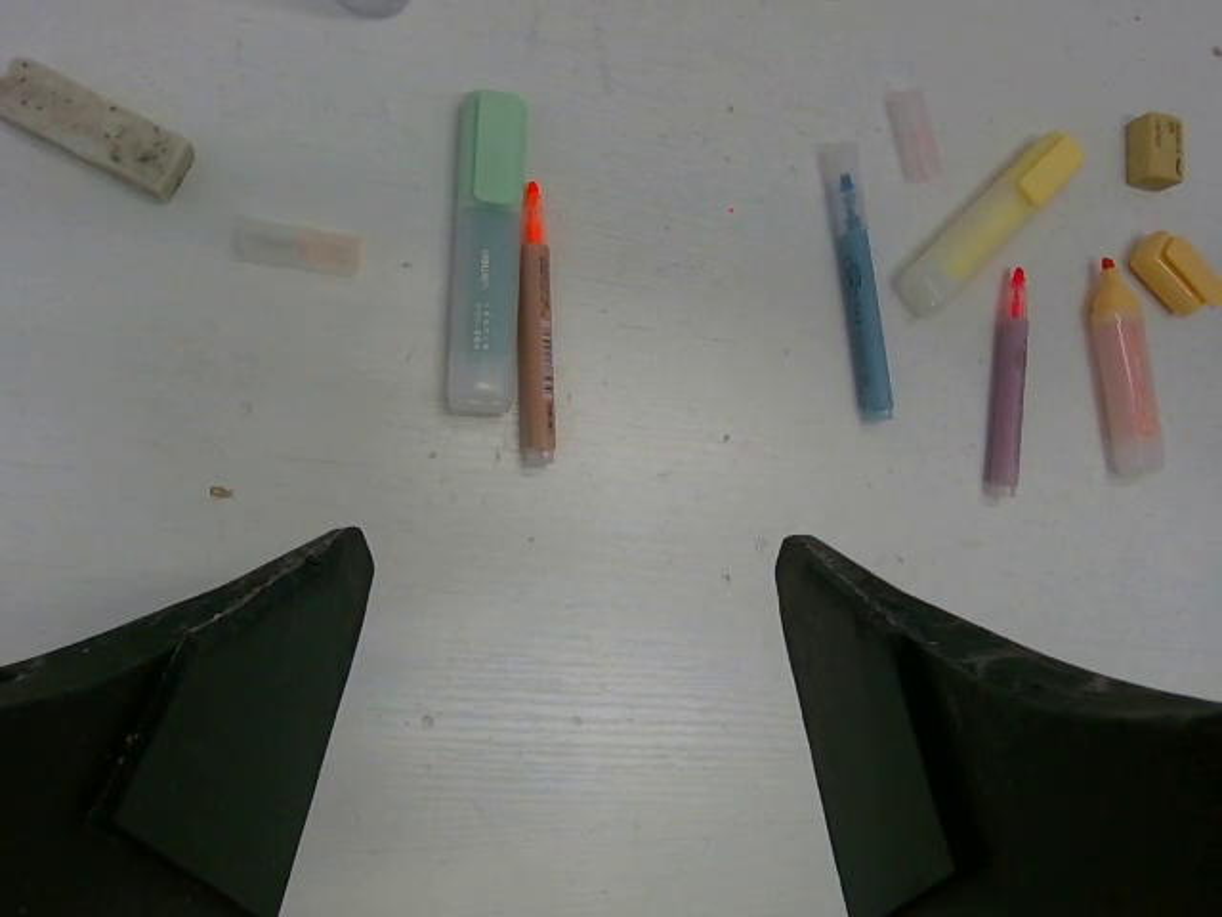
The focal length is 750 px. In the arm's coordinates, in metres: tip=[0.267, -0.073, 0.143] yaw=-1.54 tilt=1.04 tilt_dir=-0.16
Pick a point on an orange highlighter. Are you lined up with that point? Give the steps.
Orange highlighter: at (537, 371)
Going straight down, the gripper lands at: (475, 552)
Offset right in the picture ≈ 0.019 m
Offset up in the picture ≈ 0.065 m
Picture right, in the arm's axes = (cos(yaw), sin(yaw)) = (cos(-1.54), sin(-1.54)) = (0.031, -1.000)
Picture up, in the arm's axes = (-sin(yaw), cos(yaw)) = (1.000, 0.031)
Move = offset right * picture right + offset up * picture up = 0.019 * (0.031, -1.000) + 0.065 * (1.000, 0.031) = (0.066, -0.017) m
New position = tip + move = (0.267, -0.073) + (0.066, -0.017) = (0.333, -0.090) m
Length of the move = sqrt(0.066^2 + (-0.017)^2) = 0.068 m
Lined up (within 0.02 m)? 0.068 >= 0.02, so no
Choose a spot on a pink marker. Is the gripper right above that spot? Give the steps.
Pink marker: at (1012, 323)
Going straight down, the gripper lands at: (475, 552)
Offset right in the picture ≈ 0.235 m
Offset up in the picture ≈ 0.103 m
Picture right, in the arm's axes = (cos(yaw), sin(yaw)) = (cos(-1.54), sin(-1.54)) = (0.031, -1.000)
Picture up, in the arm's axes = (-sin(yaw), cos(yaw)) = (1.000, 0.031)
Move = offset right * picture right + offset up * picture up = 0.235 * (0.031, -1.000) + 0.103 * (1.000, 0.031) = (0.110, -0.232) m
New position = tip + move = (0.267, -0.073) + (0.110, -0.232) = (0.377, -0.305) m
Length of the move = sqrt(0.110^2 + (-0.232)^2) = 0.257 m
Lined up (within 0.02 m)? 0.257 >= 0.02, so no
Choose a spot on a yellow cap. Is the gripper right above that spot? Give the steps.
Yellow cap: at (1169, 266)
Going straight down, the gripper lands at: (475, 552)
Offset right in the picture ≈ 0.323 m
Offset up in the picture ≈ 0.137 m
Picture right, in the arm's axes = (cos(yaw), sin(yaw)) = (cos(-1.54), sin(-1.54)) = (0.031, -1.000)
Picture up, in the arm's axes = (-sin(yaw), cos(yaw)) = (1.000, 0.031)
Move = offset right * picture right + offset up * picture up = 0.323 * (0.031, -1.000) + 0.137 * (1.000, 0.031) = (0.147, -0.319) m
New position = tip + move = (0.267, -0.073) + (0.147, -0.319) = (0.414, -0.392) m
Length of the move = sqrt(0.147^2 + (-0.319)^2) = 0.351 m
Lined up (within 0.02 m)? 0.351 >= 0.02, so no
